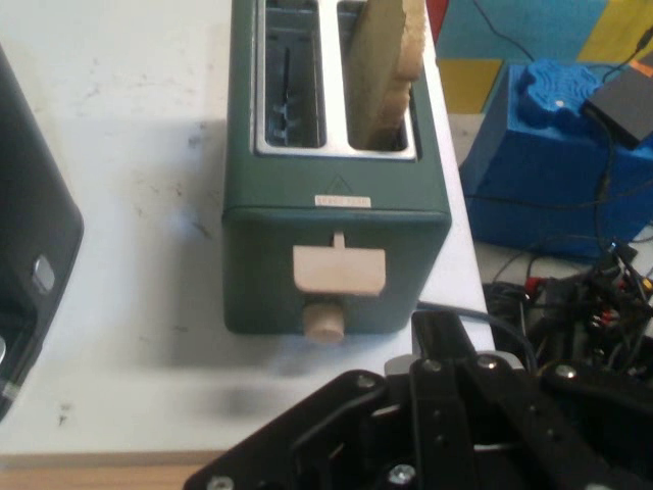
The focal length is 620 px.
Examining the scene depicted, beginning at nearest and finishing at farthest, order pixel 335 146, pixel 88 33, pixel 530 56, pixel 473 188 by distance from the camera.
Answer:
pixel 335 146
pixel 88 33
pixel 473 188
pixel 530 56

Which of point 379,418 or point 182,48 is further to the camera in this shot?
point 182,48

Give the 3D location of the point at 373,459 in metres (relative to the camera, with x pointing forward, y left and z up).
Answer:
(0.133, -0.010, -0.046)

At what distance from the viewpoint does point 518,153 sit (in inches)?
38.73

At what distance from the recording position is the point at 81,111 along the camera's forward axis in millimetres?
545

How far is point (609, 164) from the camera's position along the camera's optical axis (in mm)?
946

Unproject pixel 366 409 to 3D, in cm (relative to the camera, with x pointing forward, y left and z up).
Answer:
(13.0, -0.8, -3.5)

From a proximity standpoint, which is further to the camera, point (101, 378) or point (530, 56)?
point (530, 56)

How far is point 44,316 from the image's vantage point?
0.423 m

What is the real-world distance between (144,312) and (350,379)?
344mm

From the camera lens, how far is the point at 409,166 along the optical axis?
1.151ft

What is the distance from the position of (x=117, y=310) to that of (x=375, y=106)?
9.33 inches

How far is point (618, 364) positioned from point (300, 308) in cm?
44.8

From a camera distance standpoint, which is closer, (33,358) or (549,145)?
(33,358)

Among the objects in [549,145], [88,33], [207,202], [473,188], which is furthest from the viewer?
[473,188]

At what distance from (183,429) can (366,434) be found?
12.17 inches

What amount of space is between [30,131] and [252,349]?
205mm

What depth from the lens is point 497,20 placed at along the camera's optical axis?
3.847 ft

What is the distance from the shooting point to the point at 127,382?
1.388 feet

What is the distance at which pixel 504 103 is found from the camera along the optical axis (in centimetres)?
99.7

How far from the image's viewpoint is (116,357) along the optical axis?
1.416ft

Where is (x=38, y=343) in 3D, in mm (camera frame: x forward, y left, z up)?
(421, 195, -67)

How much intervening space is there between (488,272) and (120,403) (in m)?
0.846
